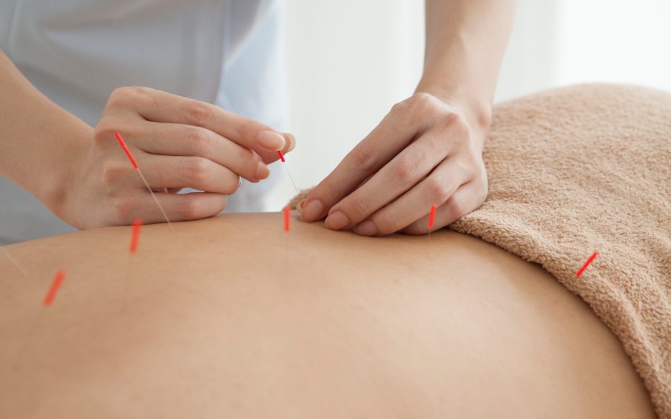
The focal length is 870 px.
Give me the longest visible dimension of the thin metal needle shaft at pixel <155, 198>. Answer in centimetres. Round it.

approximately 4 cm

